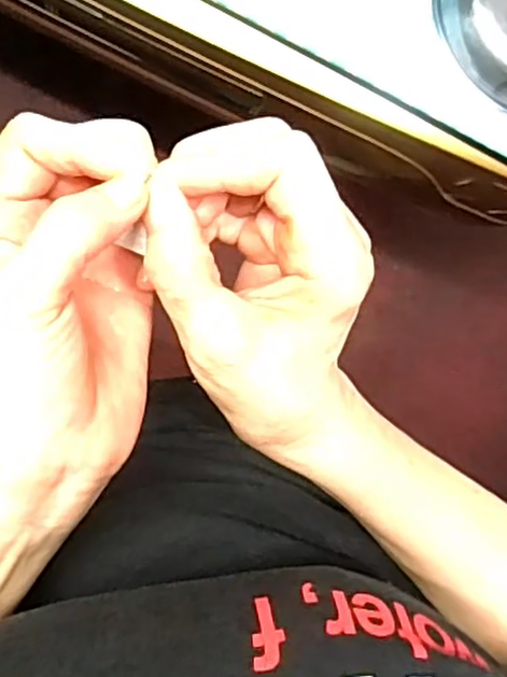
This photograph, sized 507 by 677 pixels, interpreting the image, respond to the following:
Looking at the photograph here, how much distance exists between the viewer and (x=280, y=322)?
23.5 cm

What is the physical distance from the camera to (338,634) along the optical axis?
0.203m

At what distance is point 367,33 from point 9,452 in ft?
1.517

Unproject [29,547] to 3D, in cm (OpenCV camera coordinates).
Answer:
(-7.5, 6.9, 24.2)

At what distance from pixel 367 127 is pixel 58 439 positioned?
1.515 ft

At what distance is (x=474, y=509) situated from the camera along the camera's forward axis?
12.88 inches

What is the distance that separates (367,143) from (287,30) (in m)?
0.126

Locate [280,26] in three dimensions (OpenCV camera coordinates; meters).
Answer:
(0.021, -0.245, 0.538)

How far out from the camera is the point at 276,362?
0.791ft

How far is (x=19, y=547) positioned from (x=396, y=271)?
1.196 meters

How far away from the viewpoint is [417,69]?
0.553m

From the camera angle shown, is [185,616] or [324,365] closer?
[185,616]

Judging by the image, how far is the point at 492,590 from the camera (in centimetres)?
32.3

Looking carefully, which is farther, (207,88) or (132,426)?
(207,88)

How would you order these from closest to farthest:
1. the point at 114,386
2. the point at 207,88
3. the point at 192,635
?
the point at 192,635 < the point at 114,386 < the point at 207,88

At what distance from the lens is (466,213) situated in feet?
2.146

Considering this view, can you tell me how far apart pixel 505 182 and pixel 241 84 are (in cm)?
23.9

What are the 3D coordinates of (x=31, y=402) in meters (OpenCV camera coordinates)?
(-0.065, 0.018, 0.209)

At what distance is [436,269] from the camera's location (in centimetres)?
137.7

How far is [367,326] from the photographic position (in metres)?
1.377

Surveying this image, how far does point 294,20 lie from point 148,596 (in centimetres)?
46.0

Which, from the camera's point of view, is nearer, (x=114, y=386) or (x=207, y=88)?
(x=114, y=386)

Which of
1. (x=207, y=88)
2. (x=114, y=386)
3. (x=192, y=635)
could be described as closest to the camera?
(x=192, y=635)
